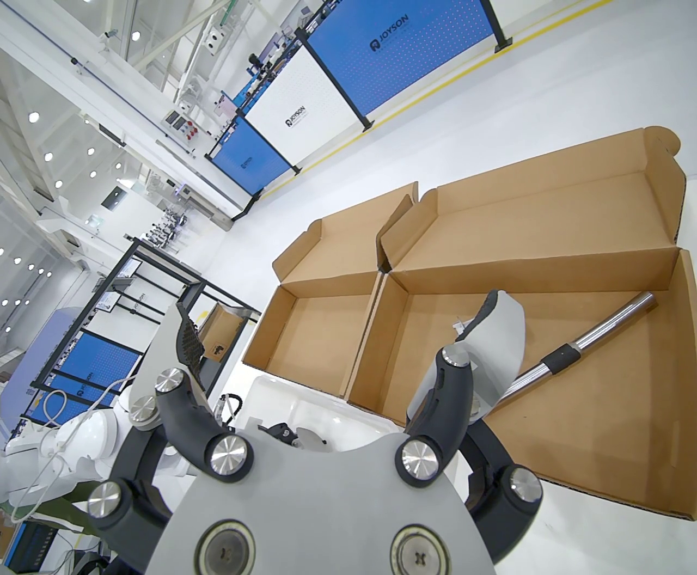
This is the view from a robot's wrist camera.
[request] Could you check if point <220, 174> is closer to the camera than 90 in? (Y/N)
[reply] N.
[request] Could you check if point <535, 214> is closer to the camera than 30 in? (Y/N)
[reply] Y.
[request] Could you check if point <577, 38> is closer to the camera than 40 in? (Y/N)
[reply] N.
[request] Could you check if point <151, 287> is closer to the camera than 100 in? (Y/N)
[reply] N.
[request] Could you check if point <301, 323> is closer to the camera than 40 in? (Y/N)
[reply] Y.
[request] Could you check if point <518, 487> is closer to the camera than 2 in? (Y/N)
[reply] N.
